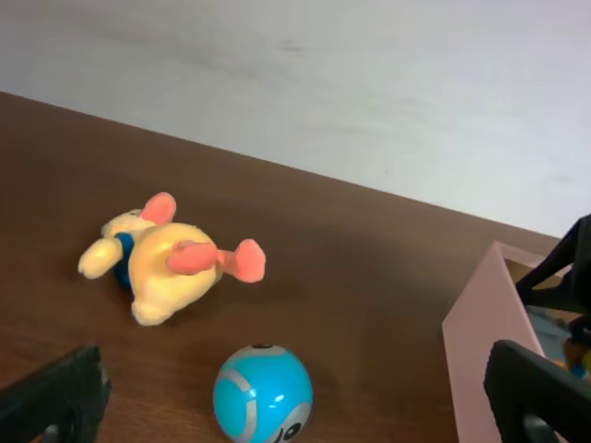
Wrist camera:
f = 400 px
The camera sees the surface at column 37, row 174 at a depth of 0.431 m.
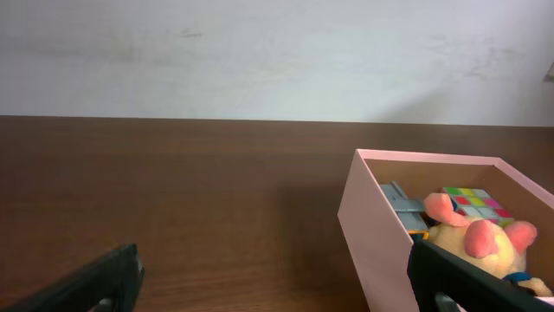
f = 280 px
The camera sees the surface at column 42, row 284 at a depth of 0.253 m.
